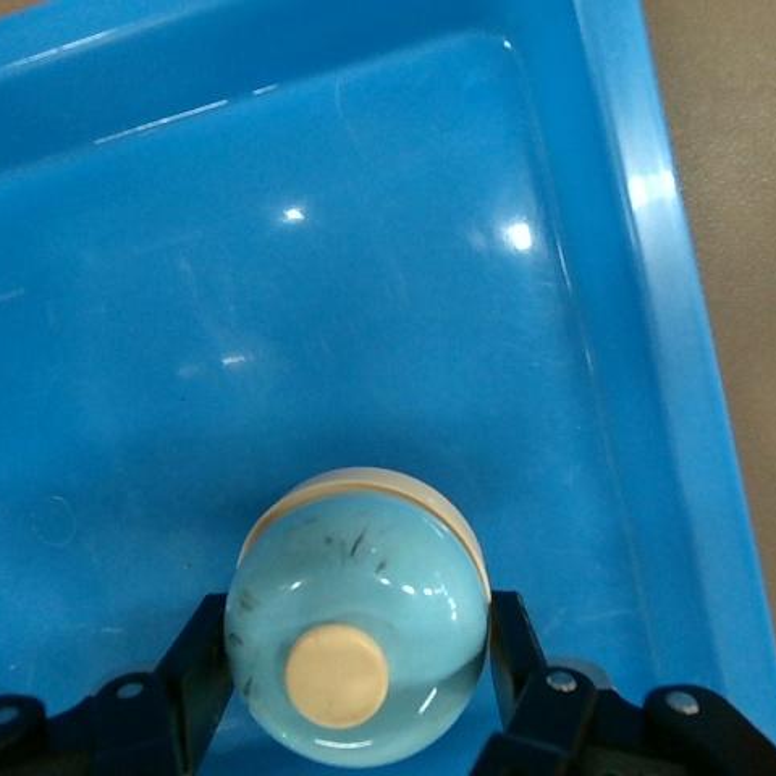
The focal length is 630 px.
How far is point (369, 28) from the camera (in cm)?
16.4
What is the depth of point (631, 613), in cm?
17.8
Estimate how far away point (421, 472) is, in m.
0.183
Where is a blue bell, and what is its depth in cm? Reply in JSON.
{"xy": [351, 582], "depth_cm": 12.0}
